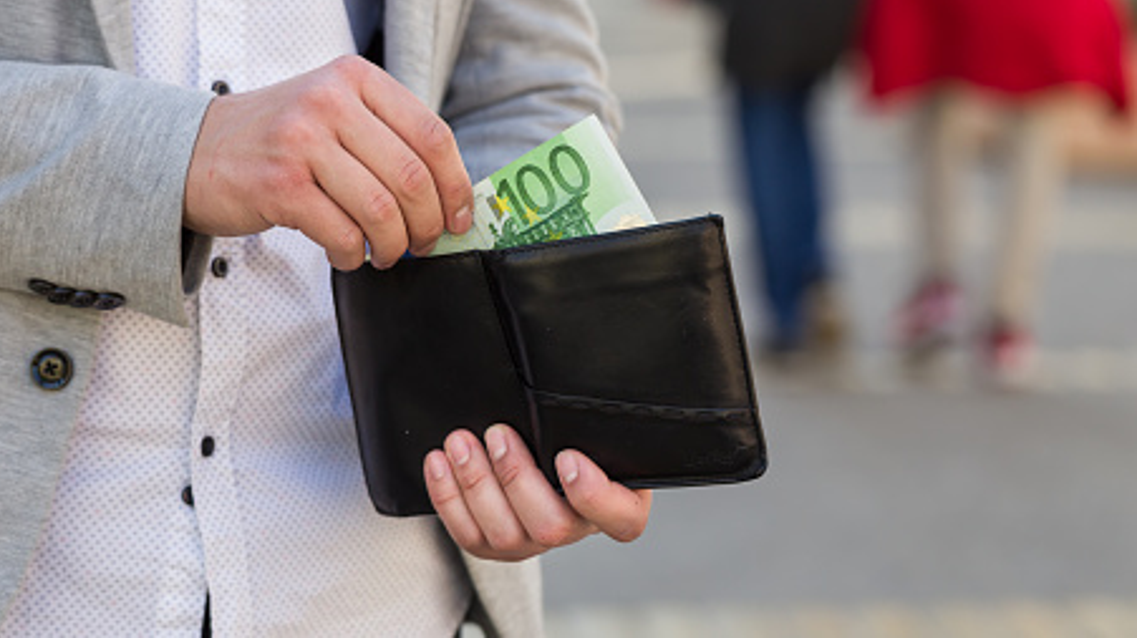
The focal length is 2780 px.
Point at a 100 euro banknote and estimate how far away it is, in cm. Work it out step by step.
Pixel: (555, 195)
Opposite edges: (432, 253), (626, 170)
Size in pixels = sqrt((626 - 432)^2 + (253 - 170)^2) = 211 px
Real size ≈ 10.5 cm
Depth = focal length * real size / size in pixels = 2780 * 10.5 / 211 = 138.3 cm
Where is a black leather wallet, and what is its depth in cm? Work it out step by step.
Pixel: (555, 359)
Opposite edges: (349, 359), (747, 359)
Size in pixels = 747 - 349 = 398 px
Real size ≈ 19.4 cm
Depth = focal length * real size / size in pixels = 2780 * 19.4 / 398 = 135.5 cm
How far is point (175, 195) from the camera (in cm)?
131.0
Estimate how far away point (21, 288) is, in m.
1.337
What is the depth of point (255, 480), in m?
1.415
